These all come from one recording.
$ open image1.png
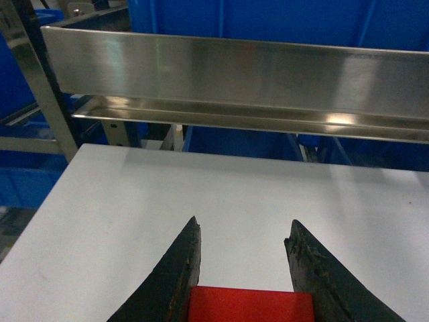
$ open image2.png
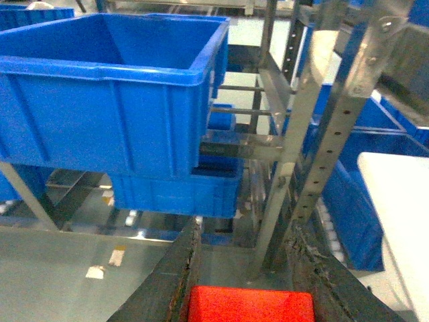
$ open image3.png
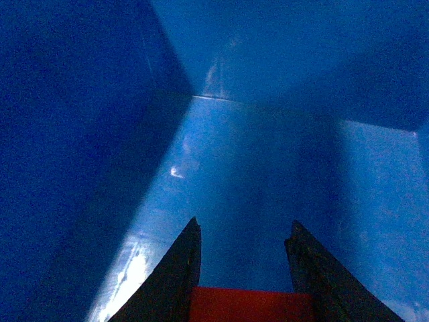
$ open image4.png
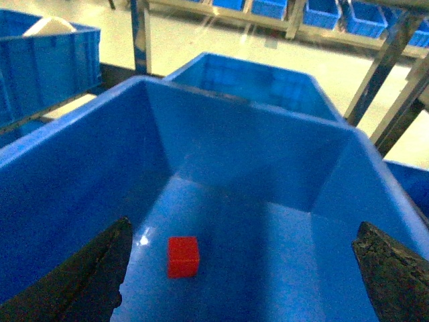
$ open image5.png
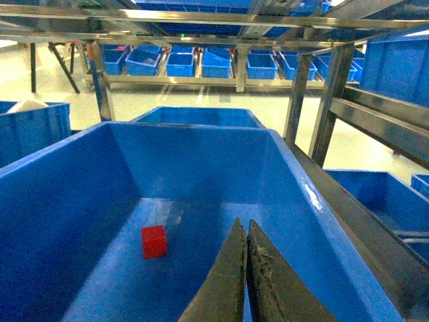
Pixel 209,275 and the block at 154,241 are 36.3 cm apart.
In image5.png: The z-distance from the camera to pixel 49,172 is 36.7 cm.
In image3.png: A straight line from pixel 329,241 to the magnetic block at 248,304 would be 18.8 cm long.
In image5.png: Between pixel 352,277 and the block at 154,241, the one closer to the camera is pixel 352,277.
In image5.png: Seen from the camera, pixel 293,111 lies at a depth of 90.6 cm.
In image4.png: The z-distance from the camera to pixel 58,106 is 68.8 cm.
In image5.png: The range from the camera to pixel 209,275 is 7.2 cm.
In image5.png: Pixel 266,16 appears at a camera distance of 38.5 cm.
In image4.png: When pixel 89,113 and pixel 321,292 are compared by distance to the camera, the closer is pixel 89,113.
